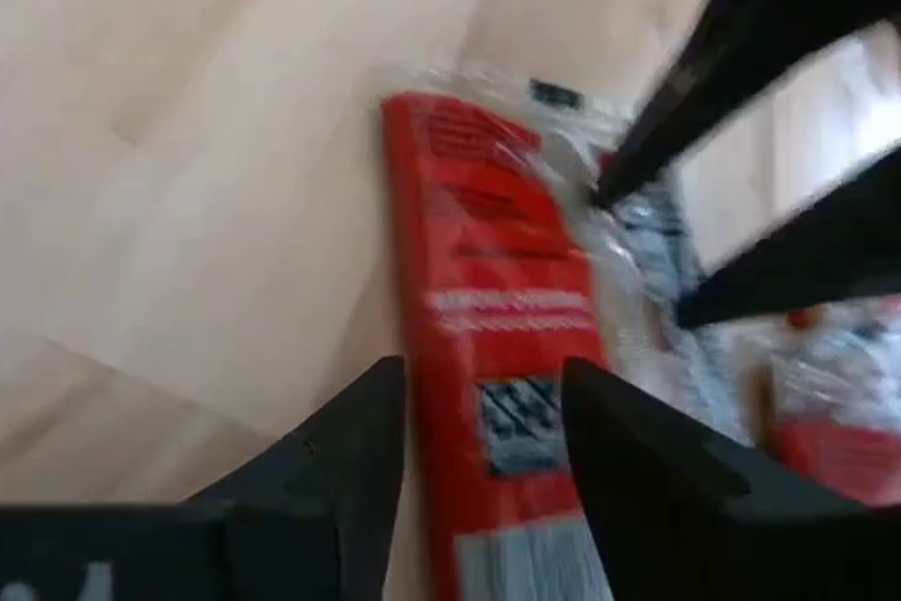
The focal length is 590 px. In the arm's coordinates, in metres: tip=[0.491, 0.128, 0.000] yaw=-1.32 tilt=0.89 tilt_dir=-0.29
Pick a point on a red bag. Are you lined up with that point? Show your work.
Red bag: pixel (482, 294)
Spot straight below the gripper: (490, 378)
Error right in the image ≈ -0.002 m
Error up in the image ≈ 0.016 m
Image right, in the arm's axes = (cos(yaw), sin(yaw)) = (cos(-1.32), sin(-1.32)) = (0.248, -0.969)
Image up, in the arm's axes = (-sin(yaw), cos(yaw)) = (0.969, 0.248)
Move = error right × image right + error up × image up = -0.002 × (0.248, -0.969) + 0.016 × (0.969, 0.248) = (0.015, 0.006) m
New position = tip + move = (0.491, 0.128) + (0.015, 0.006) = (0.506, 0.134) m
Length of the move = √(0.015² + 0.006²) = 0.016 m
Lined up (within 0.02 m)? 0.016 < 0.02, so yes
